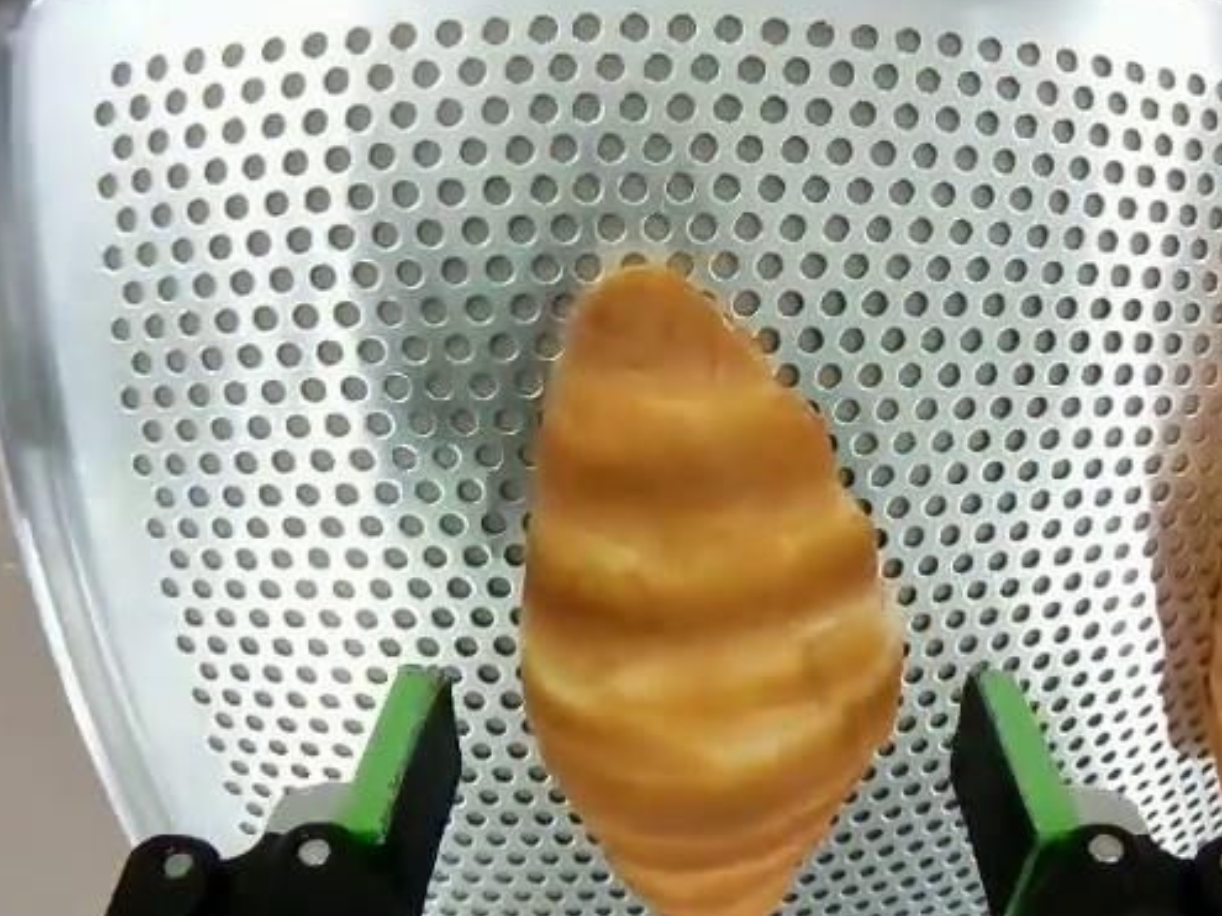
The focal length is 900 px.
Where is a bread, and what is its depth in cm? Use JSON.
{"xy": [712, 640], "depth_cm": 13.4}
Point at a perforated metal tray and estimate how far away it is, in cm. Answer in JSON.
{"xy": [1025, 174], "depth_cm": 15.8}
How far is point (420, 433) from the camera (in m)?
0.162
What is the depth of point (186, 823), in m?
0.185
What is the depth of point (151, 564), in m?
0.163
